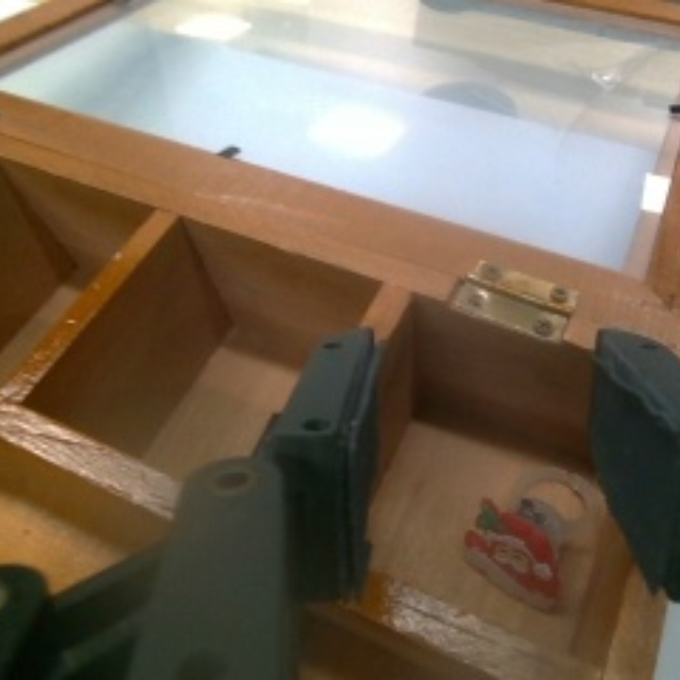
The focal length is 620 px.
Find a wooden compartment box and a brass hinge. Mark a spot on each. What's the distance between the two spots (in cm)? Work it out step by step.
Wooden compartment box: at (148, 259), depth: about 14.4 cm
Brass hinge: at (502, 296), depth: about 13.6 cm
Offset across the image: about 8.3 cm
Depth offset = 14.4 - 13.6 = 0.8 cm
Distance = sqrt(offset across the image^2 + depth offset^2) = sqrt(8.3^2 + 0.8^2) = 8.3 cm
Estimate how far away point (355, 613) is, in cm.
9.5
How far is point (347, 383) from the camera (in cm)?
8.4
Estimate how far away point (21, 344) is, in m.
0.188
